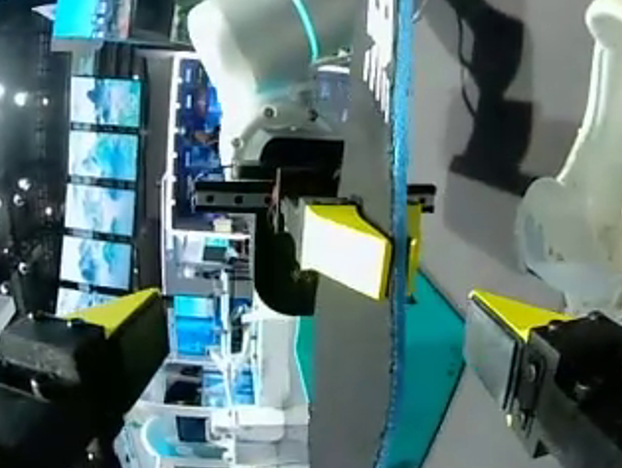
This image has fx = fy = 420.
The camera sees the insole at pixel x=378, y=190 at a depth of 0.14 metres.
The scene depth at pixel x=459, y=427 is 0.49 metres.
The estimated depth of pixel x=423, y=291 from the camera is 0.57 metres.
The range from the camera to pixel x=237, y=291 is 6.50 metres.
The estimated depth of pixel x=241, y=407 from the camera is 5.14 metres.
Out of pixel x=149, y=441 and pixel x=486, y=228, closest to the camera is pixel x=486, y=228.
